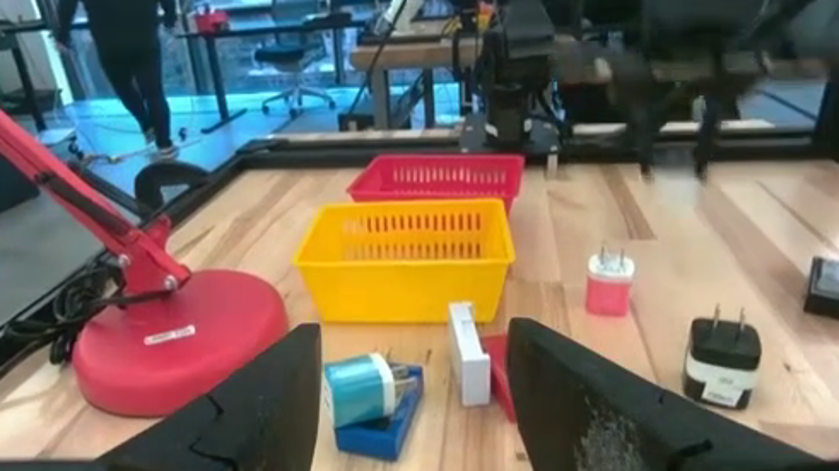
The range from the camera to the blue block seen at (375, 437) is 290 mm.
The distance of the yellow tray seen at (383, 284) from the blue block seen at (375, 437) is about 119 mm.
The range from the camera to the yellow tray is 383 mm.
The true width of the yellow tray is 153 mm.
